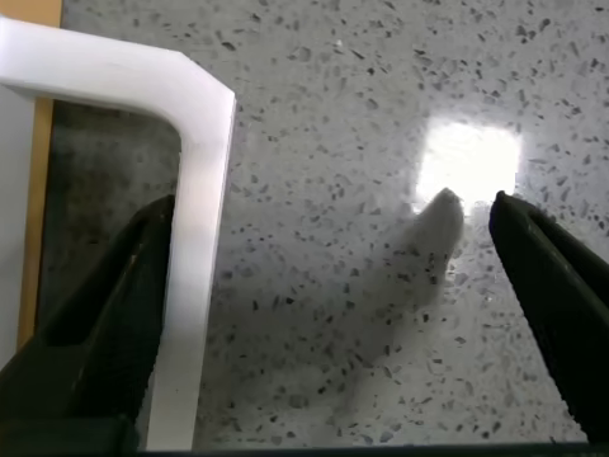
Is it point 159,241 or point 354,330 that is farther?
point 354,330

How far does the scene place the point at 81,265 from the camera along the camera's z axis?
13.6cm

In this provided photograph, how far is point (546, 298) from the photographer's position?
0.094 m

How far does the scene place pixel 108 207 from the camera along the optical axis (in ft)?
0.439

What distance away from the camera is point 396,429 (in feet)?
0.493

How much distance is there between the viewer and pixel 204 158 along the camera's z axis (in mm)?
96

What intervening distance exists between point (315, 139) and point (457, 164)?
0.049 metres

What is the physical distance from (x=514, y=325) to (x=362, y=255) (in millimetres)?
62

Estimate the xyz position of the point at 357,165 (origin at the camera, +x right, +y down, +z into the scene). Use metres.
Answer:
(0.018, -0.021, 0.137)

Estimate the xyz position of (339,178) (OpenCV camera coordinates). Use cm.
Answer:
(1.2, -1.7, 13.7)

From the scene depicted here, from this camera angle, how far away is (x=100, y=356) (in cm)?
7.0

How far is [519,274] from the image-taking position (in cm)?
10.6

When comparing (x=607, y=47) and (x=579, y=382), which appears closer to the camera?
(x=579, y=382)

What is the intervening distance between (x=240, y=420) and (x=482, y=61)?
149 millimetres

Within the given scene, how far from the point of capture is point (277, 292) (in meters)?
0.141

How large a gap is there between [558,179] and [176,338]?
134 millimetres
